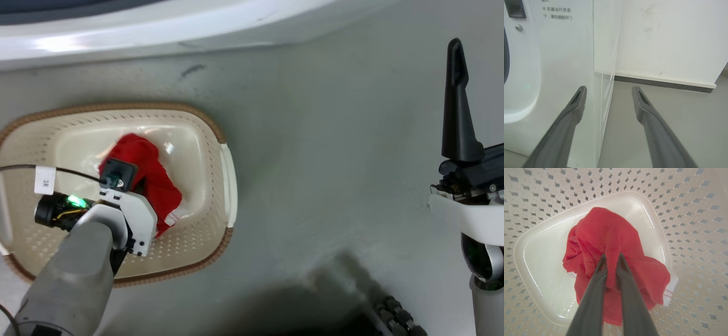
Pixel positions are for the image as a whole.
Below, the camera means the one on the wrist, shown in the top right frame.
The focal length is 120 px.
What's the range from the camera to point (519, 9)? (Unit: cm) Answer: 12.3 cm
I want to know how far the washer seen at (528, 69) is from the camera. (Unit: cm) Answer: 17.5 cm
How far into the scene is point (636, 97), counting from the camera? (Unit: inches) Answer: 3.8 in
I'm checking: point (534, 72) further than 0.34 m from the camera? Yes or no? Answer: no
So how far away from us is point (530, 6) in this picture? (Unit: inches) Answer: 4.2 in
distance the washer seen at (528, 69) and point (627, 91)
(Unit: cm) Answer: 65.0 cm
